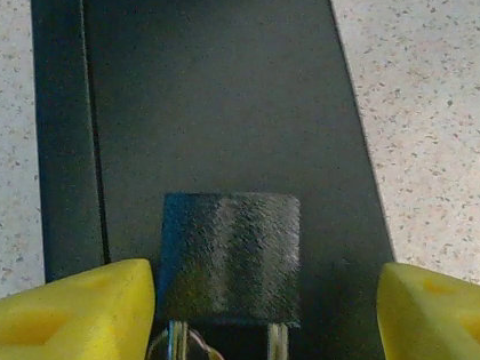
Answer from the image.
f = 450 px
Question: In this photo, is the gripper on the left or the right side of the black box at [214, 79]?
Answer: right

Question: Determine whether the padlock at [230, 253] is down or up from the black box at [214, 79] in the image.
Answer: down

Question: If the gripper travels 0.02 m the way it's pointing, do its fingertips pass the point level with the black box at [214, 79]? Answer yes or no.
Answer: no

